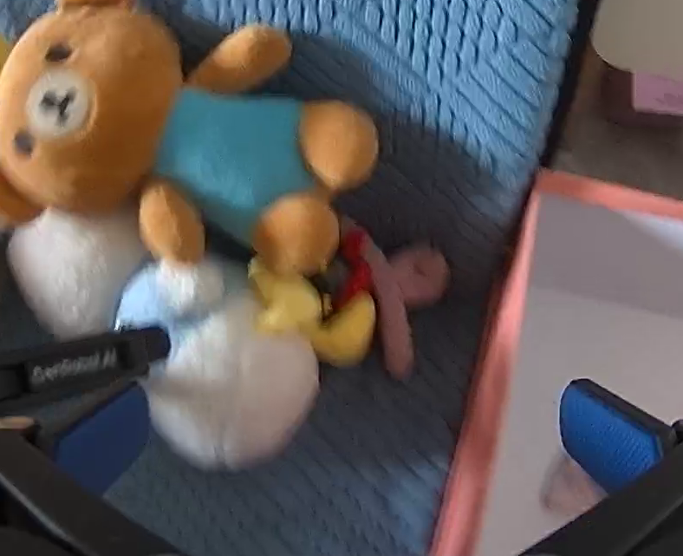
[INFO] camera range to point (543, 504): 35.6 centimetres
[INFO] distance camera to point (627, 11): 27.8 centimetres
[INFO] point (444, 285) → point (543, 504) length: 14.9 centimetres
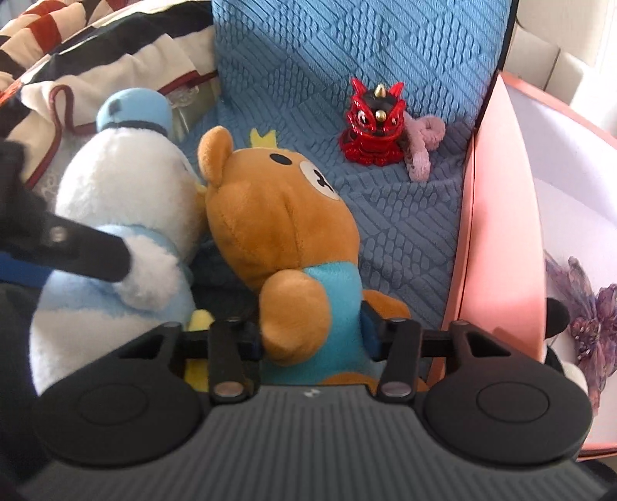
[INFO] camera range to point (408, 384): 6.2 centimetres
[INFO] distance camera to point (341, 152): 29.6 centimetres
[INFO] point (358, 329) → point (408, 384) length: 5.0 centimetres
